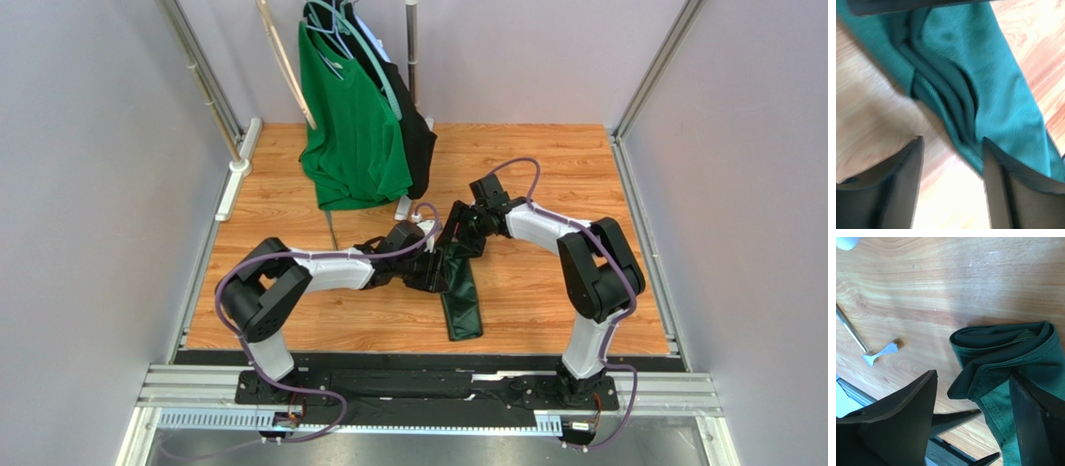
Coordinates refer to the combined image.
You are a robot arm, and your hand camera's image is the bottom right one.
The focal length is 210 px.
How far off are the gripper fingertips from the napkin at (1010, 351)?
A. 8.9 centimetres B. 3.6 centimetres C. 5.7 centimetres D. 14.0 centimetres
B.
